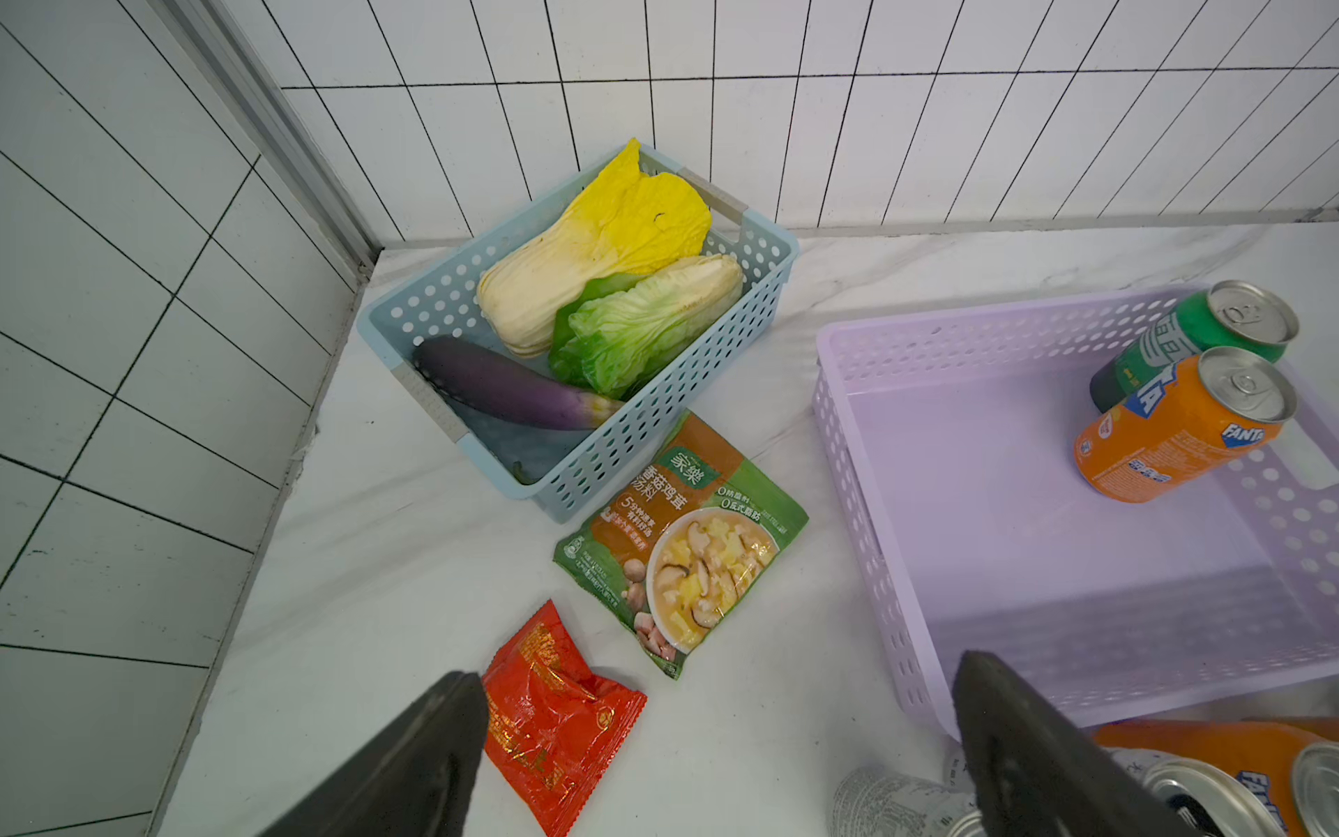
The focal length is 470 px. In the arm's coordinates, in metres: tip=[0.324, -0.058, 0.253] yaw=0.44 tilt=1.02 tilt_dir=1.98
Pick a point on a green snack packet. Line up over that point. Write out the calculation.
Green snack packet: at (671, 553)
Spot straight below the gripper: (679, 713)
Error right in the image ≈ -0.006 m
Error up in the image ≈ 0.093 m
Image right, in the arm's axes = (cos(yaw), sin(yaw)) = (cos(0.44), sin(0.44)) = (0.905, 0.426)
Image up, in the arm's axes = (-sin(yaw), cos(yaw)) = (-0.426, 0.905)
Move = error right × image right + error up × image up = -0.006 × (0.905, 0.426) + 0.093 × (-0.426, 0.905) = (-0.045, 0.082) m
New position = tip + move = (0.324, -0.058) + (-0.045, 0.082) = (0.279, 0.024) m
Distance to move = √((-0.045)² + 0.082²) = 0.094 m
Already lined up (within 0.02 m)? 0.094 ≥ 0.02, so no
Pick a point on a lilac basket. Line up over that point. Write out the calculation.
Lilac basket: at (1169, 602)
Spot straight below the gripper: (679, 713)
Error right in the image ≈ 0.353 m
Error up in the image ≈ 0.062 m
Image right, in the arm's axes = (cos(yaw), sin(yaw)) = (cos(0.44), sin(0.44)) = (0.905, 0.426)
Image up, in the arm's axes = (-sin(yaw), cos(yaw)) = (-0.426, 0.905)
Move = error right × image right + error up × image up = 0.353 × (0.905, 0.426) + 0.062 × (-0.426, 0.905) = (0.293, 0.206) m
New position = tip + move = (0.324, -0.058) + (0.293, 0.206) = (0.617, 0.148) m
Distance to move = √(0.293² + 0.206²) = 0.358 m
Already lined up (within 0.02 m)? 0.358 ≥ 0.02, so no
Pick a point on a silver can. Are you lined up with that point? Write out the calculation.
Silver can: at (886, 803)
Spot straight below the gripper: (679, 713)
Error right in the image ≈ 0.097 m
Error up in the image ≈ -0.037 m
Image right, in the arm's axes = (cos(yaw), sin(yaw)) = (cos(0.44), sin(0.44)) = (0.905, 0.426)
Image up, in the arm's axes = (-sin(yaw), cos(yaw)) = (-0.426, 0.905)
Move = error right × image right + error up × image up = 0.097 × (0.905, 0.426) + (-0.037) × (-0.426, 0.905) = (0.104, 0.008) m
New position = tip + move = (0.324, -0.058) + (0.104, 0.008) = (0.428, -0.050) m
Distance to move = √(0.104² + 0.008²) = 0.104 m
Lined up (within 0.02 m)? 0.104 ≥ 0.02, so no
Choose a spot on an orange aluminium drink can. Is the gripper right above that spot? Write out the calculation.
Orange aluminium drink can: at (1215, 405)
Spot straight below the gripper: (679, 713)
Error right in the image ≈ 0.320 m
Error up in the image ≈ 0.146 m
Image right, in the arm's axes = (cos(yaw), sin(yaw)) = (cos(0.44), sin(0.44)) = (0.905, 0.426)
Image up, in the arm's axes = (-sin(yaw), cos(yaw)) = (-0.426, 0.905)
Move = error right × image right + error up × image up = 0.320 × (0.905, 0.426) + 0.146 × (-0.426, 0.905) = (0.227, 0.268) m
New position = tip + move = (0.324, -0.058) + (0.227, 0.268) = (0.551, 0.210) m
Distance to move = √(0.227² + 0.268²) = 0.351 m
Lined up (within 0.02 m)? 0.351 ≥ 0.02, so no
